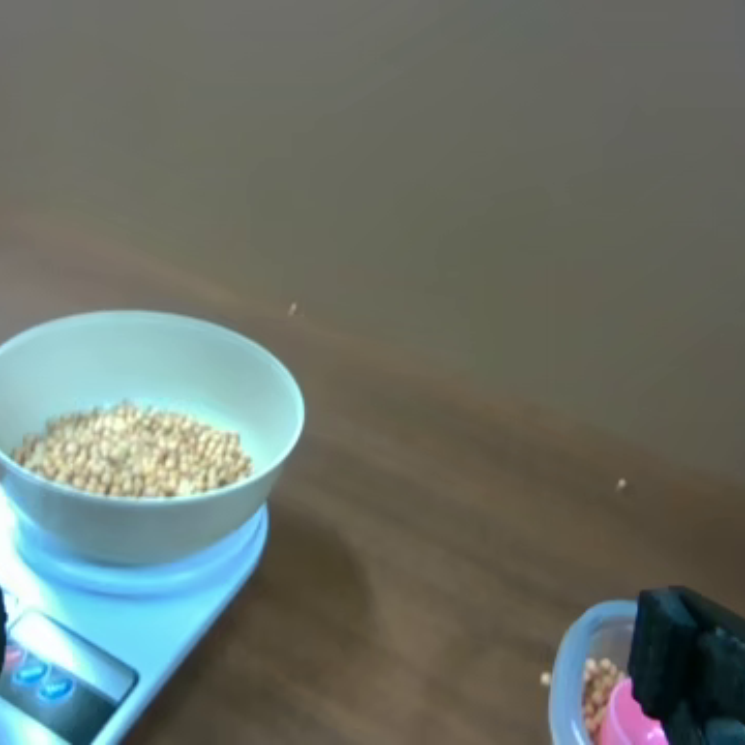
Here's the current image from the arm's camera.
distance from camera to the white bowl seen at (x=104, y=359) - 41.2 cm.
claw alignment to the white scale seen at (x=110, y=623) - Left 10.7 cm / down 17.4 cm.
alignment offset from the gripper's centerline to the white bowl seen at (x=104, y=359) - Left 14.1 cm / down 9.3 cm.
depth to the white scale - 32.2 cm.
